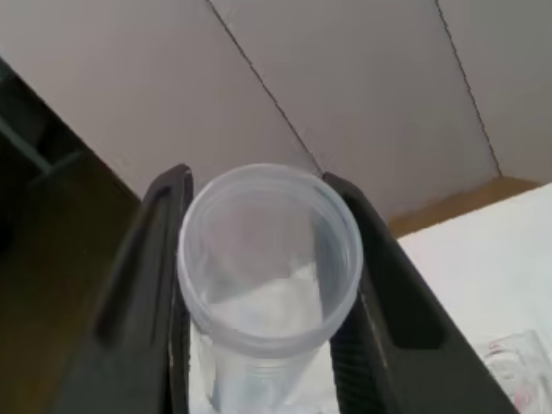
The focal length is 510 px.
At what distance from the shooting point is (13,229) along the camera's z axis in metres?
3.080

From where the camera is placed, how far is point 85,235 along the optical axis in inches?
99.91

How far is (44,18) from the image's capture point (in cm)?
94.3

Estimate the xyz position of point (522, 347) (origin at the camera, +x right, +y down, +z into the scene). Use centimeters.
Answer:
(17.7, 10.2, 39.7)

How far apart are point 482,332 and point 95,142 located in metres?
0.927

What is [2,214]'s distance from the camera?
3127mm

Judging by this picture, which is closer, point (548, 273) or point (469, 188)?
point (548, 273)

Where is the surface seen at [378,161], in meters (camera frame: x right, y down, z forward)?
(0.261, -0.120, 1.382)

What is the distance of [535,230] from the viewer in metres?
0.461

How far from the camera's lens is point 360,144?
133.8cm

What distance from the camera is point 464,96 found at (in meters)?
1.268

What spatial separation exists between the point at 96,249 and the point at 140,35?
159.2 cm

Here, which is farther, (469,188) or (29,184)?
(29,184)

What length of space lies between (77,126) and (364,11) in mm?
664

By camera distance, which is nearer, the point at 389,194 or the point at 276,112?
the point at 276,112

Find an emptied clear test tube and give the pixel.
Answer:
(269, 266)

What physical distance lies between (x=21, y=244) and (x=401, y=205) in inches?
92.00

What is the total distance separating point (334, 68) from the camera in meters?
1.190
